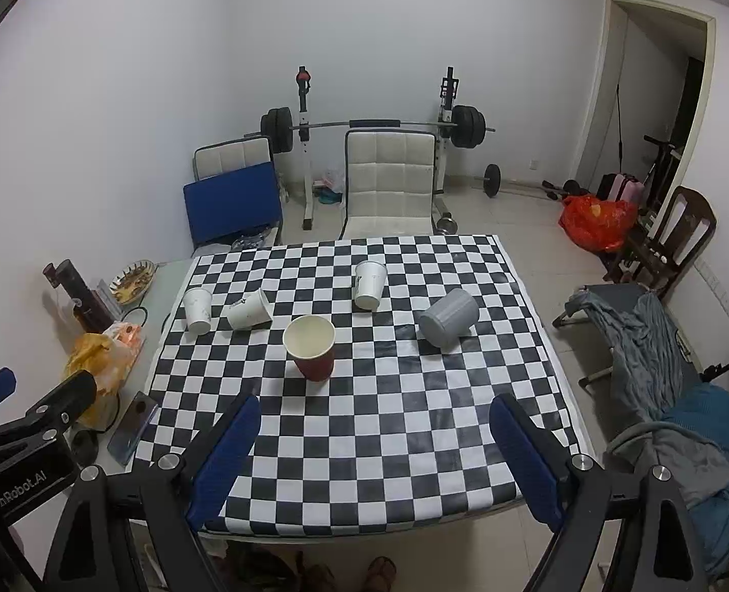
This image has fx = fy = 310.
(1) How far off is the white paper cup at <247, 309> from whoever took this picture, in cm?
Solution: 63.8 centimetres or so.
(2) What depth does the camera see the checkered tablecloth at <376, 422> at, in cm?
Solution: I'd estimate 52.9 centimetres.
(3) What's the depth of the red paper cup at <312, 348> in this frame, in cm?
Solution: Close to 52.7 centimetres.
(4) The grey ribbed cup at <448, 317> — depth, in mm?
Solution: I'd say 593 millimetres.
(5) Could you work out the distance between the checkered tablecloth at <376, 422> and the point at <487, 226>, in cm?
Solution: Somewhere around 205.0 centimetres.
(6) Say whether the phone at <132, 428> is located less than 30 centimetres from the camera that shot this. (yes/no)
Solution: no
